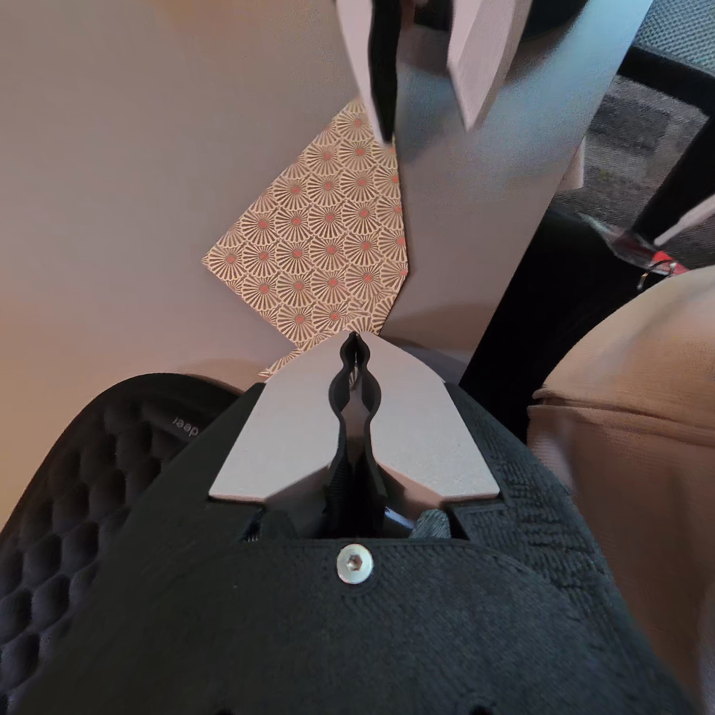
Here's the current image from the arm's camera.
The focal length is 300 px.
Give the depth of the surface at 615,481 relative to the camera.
12.7 cm or so.
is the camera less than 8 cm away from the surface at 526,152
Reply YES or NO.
NO
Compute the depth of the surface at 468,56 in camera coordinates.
10.0 cm or so.
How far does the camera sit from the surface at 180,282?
Roughly 16.4 cm.
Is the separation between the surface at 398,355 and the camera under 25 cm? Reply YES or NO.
YES
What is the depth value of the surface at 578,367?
16.2 cm, roughly.
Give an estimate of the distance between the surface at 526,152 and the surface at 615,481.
Roughly 16.3 cm in a straight line.
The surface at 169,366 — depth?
Approximately 15.5 cm.
